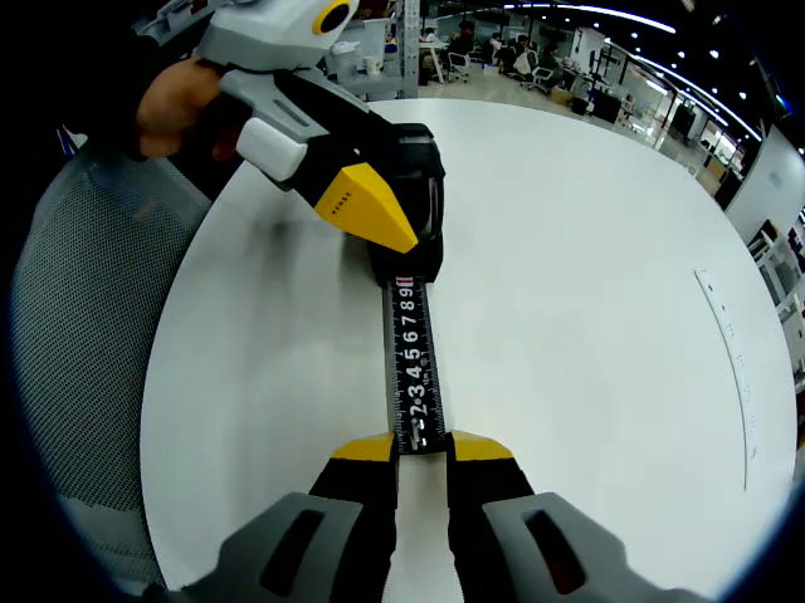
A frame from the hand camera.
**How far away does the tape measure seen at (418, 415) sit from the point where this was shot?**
11.7 centimetres

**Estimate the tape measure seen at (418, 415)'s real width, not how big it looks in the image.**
2.3 centimetres

